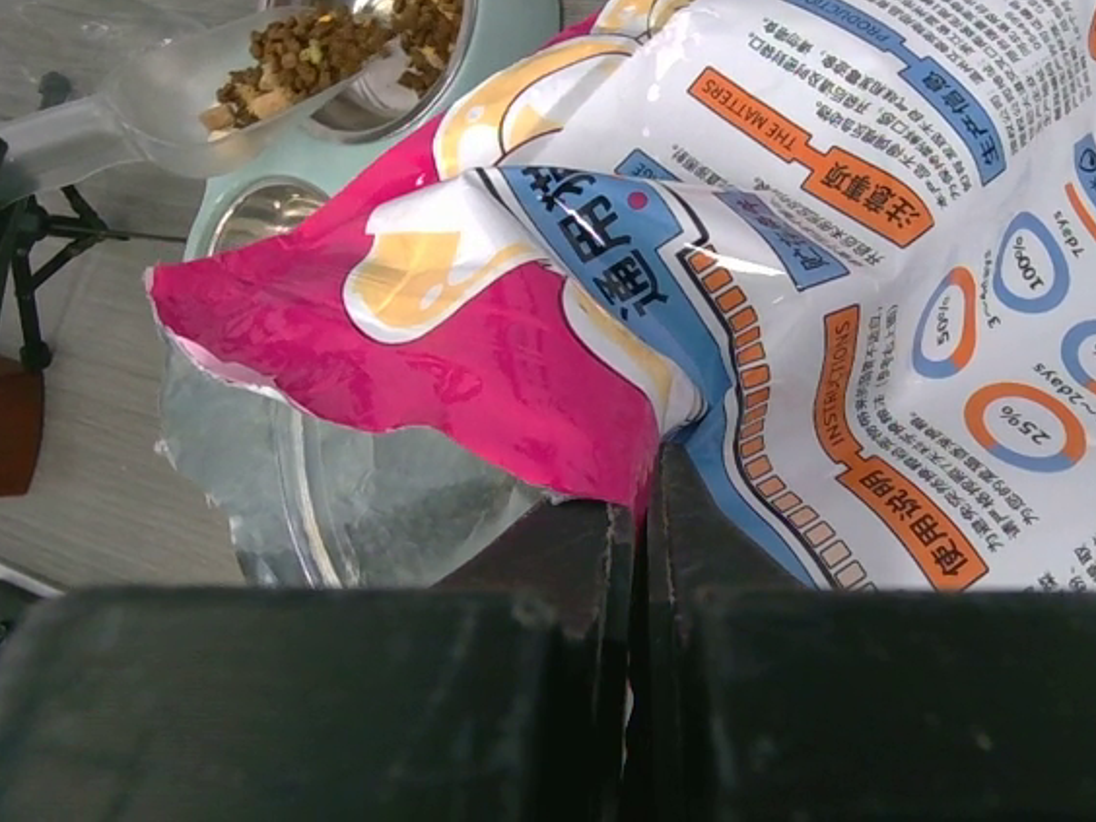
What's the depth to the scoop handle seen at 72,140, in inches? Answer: Looks like 13 in.
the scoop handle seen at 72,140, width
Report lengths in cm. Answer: Roughly 3 cm.
